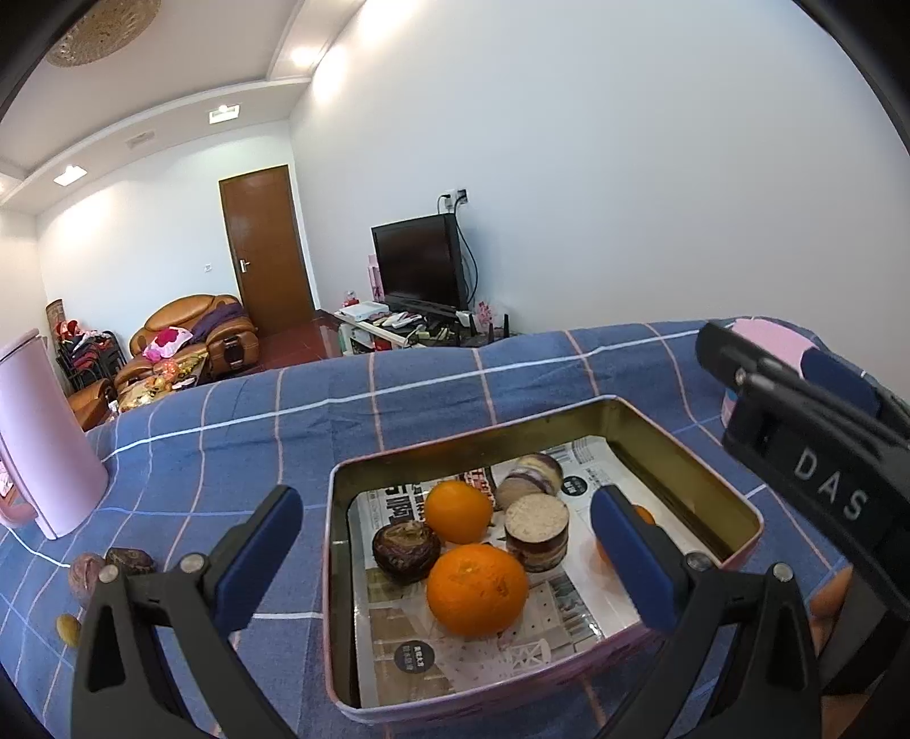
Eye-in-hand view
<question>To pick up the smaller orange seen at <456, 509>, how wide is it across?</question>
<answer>1.5 in</answer>
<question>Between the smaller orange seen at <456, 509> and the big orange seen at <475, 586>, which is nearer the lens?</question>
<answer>the big orange</answer>
